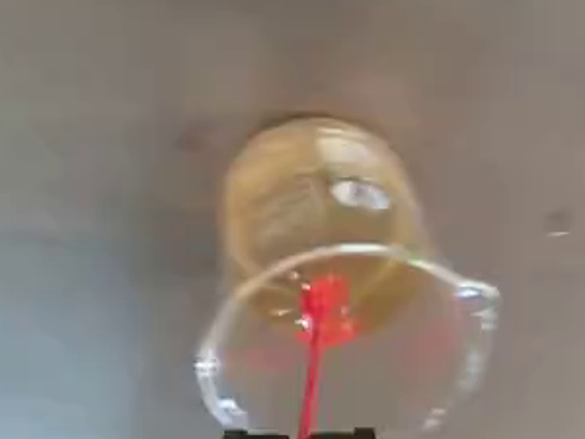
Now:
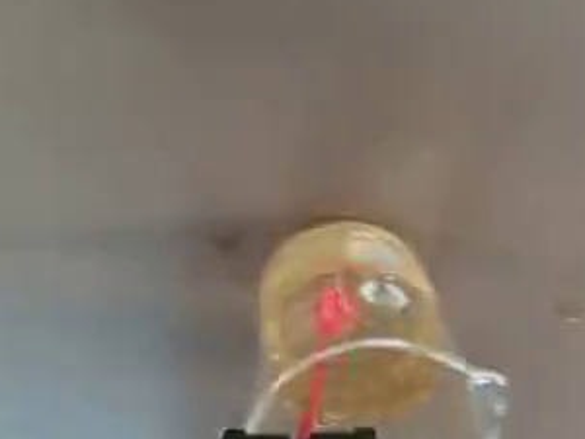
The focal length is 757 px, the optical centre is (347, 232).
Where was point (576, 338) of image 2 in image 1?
[562, 255]
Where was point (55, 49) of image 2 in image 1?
out of view
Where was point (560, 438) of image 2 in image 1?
[541, 361]
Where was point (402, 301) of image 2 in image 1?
[381, 204]
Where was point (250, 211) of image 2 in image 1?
[214, 107]
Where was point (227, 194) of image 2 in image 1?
[188, 86]
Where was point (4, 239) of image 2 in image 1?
out of view
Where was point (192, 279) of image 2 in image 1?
[150, 183]
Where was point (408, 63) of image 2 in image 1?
out of view
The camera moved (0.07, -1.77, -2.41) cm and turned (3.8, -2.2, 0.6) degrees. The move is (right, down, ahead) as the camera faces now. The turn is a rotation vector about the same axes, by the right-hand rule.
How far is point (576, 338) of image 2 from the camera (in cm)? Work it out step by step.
Match in image 1: (562, 255)
Lens distortion: small
With the camera's turn undone = (562, 255) rotated by (-3.8, 2.2, -0.6) degrees = (595, 304)
Shift in y = 304 - 338 = -34 px
Pixels from centre = 304 - 232 = 72 px
Depth = (focal length * move down - pixels from centre * move ahead) / shift = (757 * (-1.77) - 72 * (-2.41)) / (-34) = (-1339.89 - (-173.52)) / (-34) = -1166.37 / (-34) = 34.3 cm
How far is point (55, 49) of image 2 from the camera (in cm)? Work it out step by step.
Match in image 1: out of view, so can't triangulate
Depth by eye: about 26.0 cm
